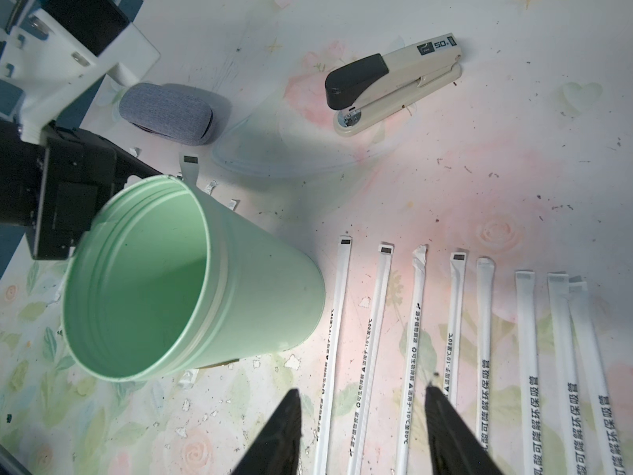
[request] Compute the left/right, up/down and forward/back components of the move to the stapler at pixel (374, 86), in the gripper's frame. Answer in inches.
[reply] right: 0.7 in, up: 4.1 in, forward: 10.1 in
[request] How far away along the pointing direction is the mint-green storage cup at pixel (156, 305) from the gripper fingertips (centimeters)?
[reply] approximately 10.5 cm
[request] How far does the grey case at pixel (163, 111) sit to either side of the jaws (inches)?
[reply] left: 10.4 in
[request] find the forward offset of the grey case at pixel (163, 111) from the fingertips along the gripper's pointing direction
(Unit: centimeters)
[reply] approximately 33.6 cm
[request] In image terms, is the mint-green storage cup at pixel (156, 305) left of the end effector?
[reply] yes
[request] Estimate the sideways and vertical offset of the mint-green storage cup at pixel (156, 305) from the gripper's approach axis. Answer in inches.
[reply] left: 6.3 in, down: 1.8 in
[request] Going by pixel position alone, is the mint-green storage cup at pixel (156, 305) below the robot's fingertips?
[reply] no
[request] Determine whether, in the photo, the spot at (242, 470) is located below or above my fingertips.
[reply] below
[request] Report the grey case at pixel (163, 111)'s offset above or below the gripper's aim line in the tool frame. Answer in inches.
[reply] up: 3.1 in
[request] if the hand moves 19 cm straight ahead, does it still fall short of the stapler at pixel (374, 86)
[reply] yes
